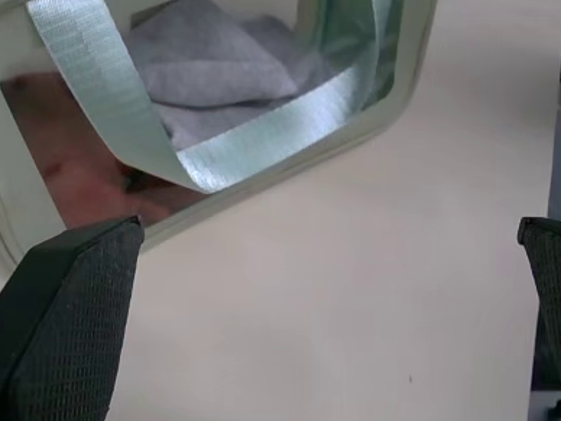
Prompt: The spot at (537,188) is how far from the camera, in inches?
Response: 13.4 in

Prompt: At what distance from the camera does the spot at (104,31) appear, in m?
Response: 0.196 m

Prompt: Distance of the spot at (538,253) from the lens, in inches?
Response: 3.9 in

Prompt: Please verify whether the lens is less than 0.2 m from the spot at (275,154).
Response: No

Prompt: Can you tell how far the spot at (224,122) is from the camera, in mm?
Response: 289 mm

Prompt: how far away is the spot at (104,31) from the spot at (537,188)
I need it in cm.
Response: 26.3 cm

